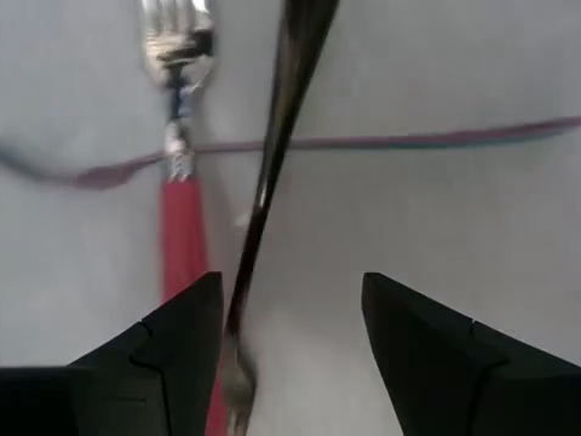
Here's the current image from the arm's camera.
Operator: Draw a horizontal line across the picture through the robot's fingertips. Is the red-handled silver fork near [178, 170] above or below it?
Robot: The red-handled silver fork near [178, 170] appears above the robot's fingertips in the picture.
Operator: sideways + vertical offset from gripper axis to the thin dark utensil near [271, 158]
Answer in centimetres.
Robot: Aligning the claw with the thin dark utensil near [271, 158] in gripper coordinates takes 0.5 centimetres to the left and 2.8 centimetres up.
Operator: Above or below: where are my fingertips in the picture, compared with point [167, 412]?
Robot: The fingertips appear above point [167, 412] in the picture.
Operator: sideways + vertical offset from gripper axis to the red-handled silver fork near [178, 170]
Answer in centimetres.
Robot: To center the red-handled silver fork near [178, 170] on the tool axis, the gripper moves 4.0 centimetres to the left and 2.3 centimetres up.
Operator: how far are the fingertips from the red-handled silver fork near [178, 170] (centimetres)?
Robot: Measured from the fingertips, the red-handled silver fork near [178, 170] is 6.9 centimetres away.
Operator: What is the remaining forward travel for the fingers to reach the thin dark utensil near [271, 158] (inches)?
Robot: For the fingertips to be even with the thin dark utensil near [271, 158], the arm must advance 1.8 inches.
